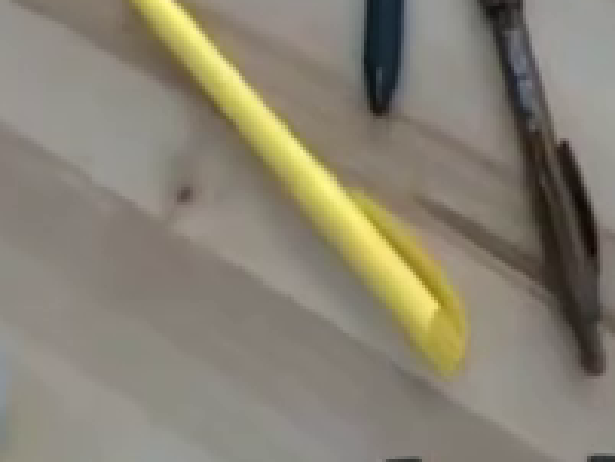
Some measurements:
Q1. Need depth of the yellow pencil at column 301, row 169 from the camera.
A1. roughly 269 mm

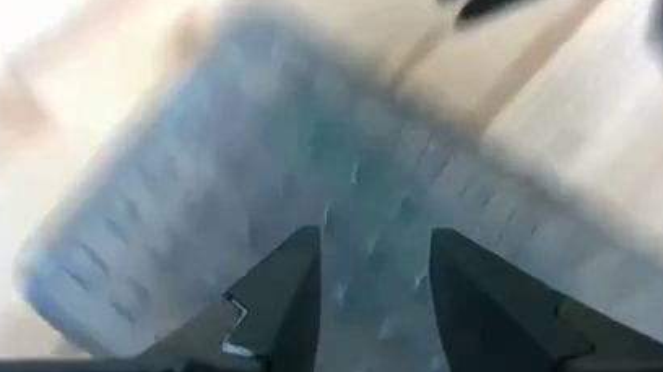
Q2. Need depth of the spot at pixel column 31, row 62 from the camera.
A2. roughly 212 mm

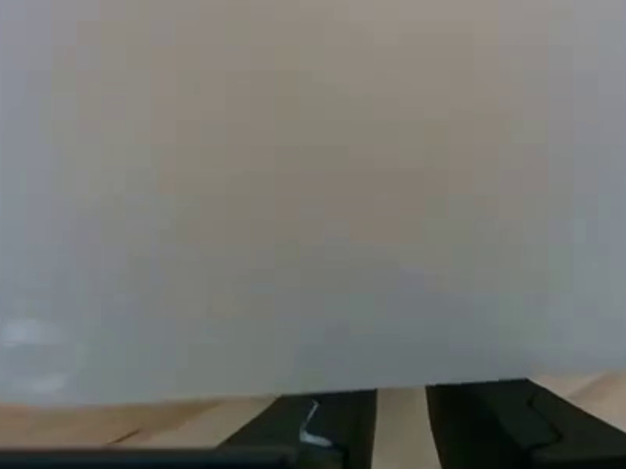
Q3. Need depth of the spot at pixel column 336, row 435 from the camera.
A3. roughly 60 mm

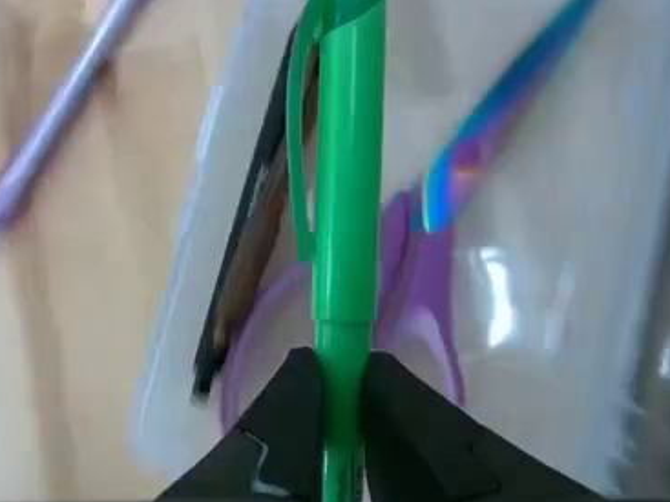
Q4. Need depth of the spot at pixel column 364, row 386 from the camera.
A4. roughly 91 mm

